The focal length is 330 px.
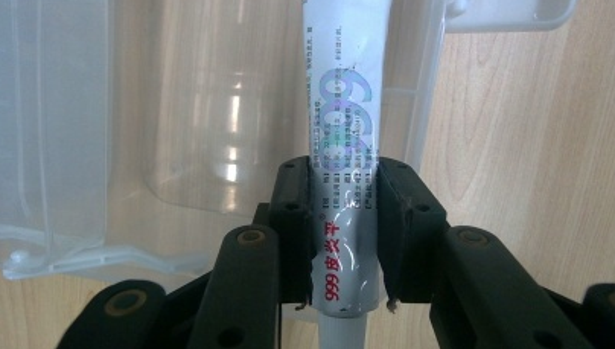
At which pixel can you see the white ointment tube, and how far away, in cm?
(343,130), 9.2 cm

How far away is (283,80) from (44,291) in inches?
10.90

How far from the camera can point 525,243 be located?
0.728 ft

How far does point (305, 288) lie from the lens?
83 mm

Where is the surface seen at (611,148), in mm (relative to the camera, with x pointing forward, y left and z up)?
(204, -191, 16)

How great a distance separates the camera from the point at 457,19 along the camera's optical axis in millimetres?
124

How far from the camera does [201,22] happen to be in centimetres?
22.7

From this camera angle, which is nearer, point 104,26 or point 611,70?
point 611,70

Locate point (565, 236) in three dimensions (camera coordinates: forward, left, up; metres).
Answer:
(0.217, -0.173, -0.042)

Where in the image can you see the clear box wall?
[66,145]

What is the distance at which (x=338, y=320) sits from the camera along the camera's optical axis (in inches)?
3.78

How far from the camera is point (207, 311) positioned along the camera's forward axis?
0.175ft

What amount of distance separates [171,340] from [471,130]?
0.693 ft

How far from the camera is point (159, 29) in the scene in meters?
0.23

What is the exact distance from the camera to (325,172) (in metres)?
0.09

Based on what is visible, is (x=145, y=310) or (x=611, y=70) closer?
(x=145, y=310)

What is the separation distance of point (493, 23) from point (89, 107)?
0.851 ft

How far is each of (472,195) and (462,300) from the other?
0.18 meters

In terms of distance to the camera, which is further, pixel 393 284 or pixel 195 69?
pixel 195 69
